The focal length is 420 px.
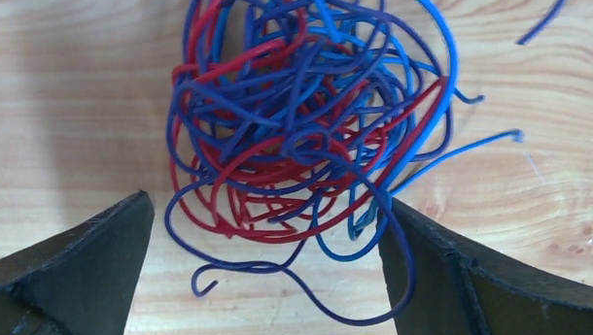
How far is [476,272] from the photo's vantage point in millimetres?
87

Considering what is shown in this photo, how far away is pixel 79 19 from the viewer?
12.6 cm

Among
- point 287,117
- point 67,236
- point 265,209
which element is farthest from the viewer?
point 265,209

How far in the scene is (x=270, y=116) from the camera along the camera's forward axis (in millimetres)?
126

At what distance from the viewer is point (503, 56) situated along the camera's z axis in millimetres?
171

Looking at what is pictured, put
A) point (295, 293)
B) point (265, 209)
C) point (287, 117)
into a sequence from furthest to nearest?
1. point (295, 293)
2. point (265, 209)
3. point (287, 117)

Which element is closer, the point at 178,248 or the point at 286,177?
the point at 286,177

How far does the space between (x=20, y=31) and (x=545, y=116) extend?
0.669 feet

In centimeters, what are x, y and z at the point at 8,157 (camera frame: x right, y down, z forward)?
(-9.8, -0.3, 13.5)

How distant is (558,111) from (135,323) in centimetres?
20.1

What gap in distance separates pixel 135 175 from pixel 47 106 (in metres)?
0.037

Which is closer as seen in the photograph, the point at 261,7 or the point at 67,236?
the point at 67,236

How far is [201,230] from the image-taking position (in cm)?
16.4

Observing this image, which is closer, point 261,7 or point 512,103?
point 261,7

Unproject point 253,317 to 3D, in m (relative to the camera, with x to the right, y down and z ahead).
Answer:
(-0.019, 0.066, 0.185)

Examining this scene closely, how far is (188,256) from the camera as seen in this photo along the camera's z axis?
16.6 centimetres

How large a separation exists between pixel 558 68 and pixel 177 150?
6.22 inches

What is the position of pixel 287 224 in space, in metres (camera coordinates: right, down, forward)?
(-0.004, 0.022, 0.166)

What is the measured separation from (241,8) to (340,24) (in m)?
0.033

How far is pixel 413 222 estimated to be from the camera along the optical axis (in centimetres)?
12.0

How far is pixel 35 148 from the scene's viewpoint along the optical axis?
0.447ft

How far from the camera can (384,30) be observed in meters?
0.142

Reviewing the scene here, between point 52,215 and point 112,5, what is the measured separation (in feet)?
0.253
